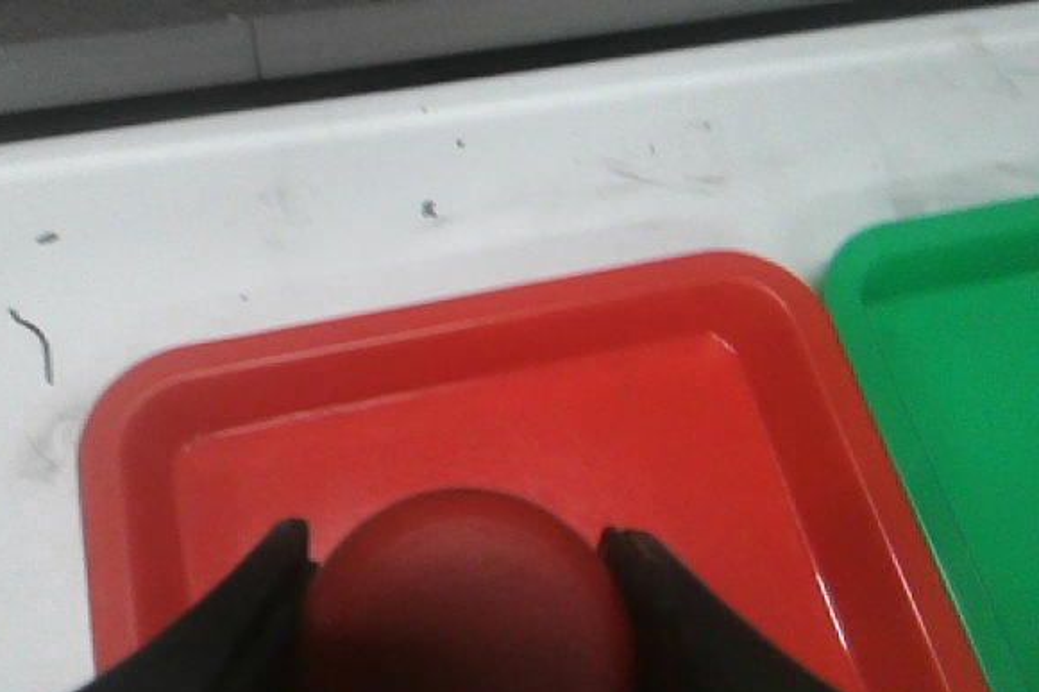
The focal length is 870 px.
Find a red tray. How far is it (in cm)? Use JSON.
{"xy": [675, 401], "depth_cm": 33.3}
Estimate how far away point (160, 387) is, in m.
0.286
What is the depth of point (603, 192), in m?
0.366
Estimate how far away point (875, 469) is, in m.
0.302
